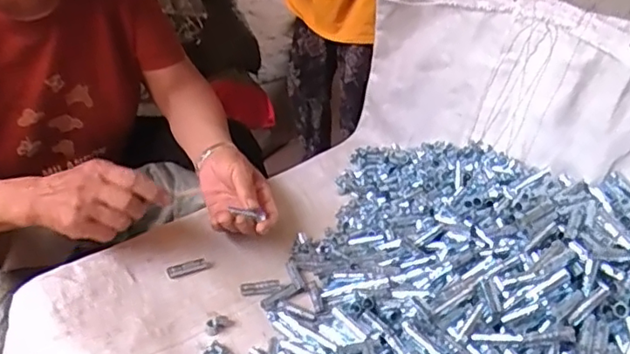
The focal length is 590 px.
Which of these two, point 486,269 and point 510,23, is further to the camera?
point 510,23

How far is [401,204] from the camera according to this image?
2.284 ft

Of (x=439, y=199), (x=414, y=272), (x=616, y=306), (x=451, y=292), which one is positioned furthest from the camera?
(x=439, y=199)

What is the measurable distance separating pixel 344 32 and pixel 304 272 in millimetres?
987

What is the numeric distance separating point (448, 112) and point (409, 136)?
7.6 centimetres

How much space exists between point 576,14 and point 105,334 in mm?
546

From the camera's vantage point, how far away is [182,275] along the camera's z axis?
24.56 inches

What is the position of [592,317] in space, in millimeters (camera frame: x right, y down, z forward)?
(232, 118, 492)

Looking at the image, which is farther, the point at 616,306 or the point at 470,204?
the point at 470,204

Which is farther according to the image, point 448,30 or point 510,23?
point 448,30

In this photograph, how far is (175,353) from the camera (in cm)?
54.2

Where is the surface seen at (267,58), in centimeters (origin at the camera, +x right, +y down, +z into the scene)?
(-19.8, -49.3, 245.8)

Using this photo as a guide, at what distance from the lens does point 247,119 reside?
1900 millimetres

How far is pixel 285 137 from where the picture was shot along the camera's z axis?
221.6 centimetres

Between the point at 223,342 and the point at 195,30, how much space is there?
1.19 meters

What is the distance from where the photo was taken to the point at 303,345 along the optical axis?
54.9 cm

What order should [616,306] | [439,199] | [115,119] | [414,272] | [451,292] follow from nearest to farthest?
[616,306], [451,292], [414,272], [439,199], [115,119]

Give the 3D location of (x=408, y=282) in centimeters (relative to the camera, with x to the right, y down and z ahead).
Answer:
(9.4, 10.7, 59.4)

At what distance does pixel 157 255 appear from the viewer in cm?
63.6

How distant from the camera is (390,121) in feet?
2.68

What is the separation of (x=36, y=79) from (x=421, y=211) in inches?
19.31

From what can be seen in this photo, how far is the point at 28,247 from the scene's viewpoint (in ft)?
2.21

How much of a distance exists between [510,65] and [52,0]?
0.54 m
